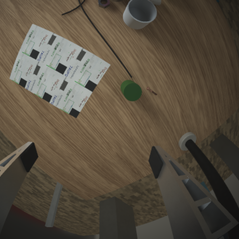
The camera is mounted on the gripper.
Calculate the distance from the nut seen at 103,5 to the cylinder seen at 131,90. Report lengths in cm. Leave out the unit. 26.4
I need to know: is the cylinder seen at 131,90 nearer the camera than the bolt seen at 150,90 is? Yes
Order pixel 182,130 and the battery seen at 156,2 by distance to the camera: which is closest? battery seen at 156,2
